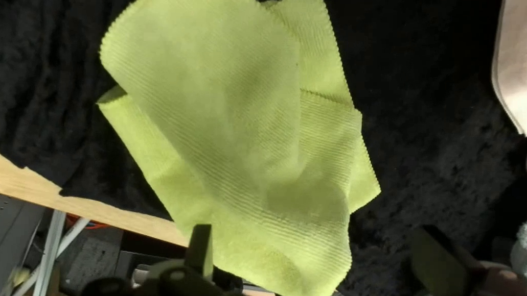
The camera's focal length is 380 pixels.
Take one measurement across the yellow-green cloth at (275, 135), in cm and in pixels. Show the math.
Real size ~ 13.7 cm
Edge pixels: (146, 178), (356, 109)
Apparent size = sqrt((356 - 146)**2 + (178 - 109)**2) = 221 px
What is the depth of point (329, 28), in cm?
20.6
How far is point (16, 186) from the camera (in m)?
0.25
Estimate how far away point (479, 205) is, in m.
0.31
